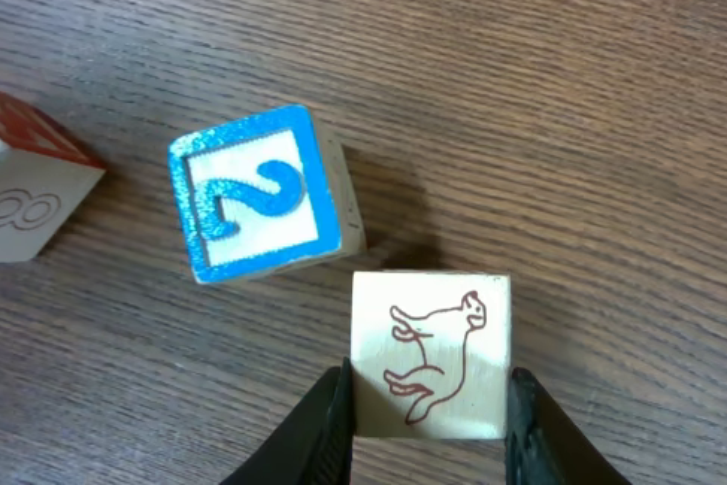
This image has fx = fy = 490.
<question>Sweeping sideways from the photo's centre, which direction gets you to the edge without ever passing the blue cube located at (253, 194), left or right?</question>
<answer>right</answer>
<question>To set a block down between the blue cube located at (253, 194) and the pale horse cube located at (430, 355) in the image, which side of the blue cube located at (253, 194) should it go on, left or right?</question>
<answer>right</answer>
